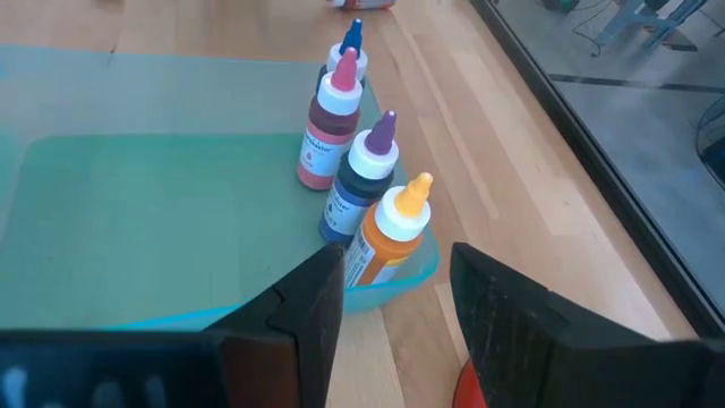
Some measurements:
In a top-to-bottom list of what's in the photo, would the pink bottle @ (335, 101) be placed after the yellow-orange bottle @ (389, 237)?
No
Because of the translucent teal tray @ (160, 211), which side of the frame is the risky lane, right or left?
Left
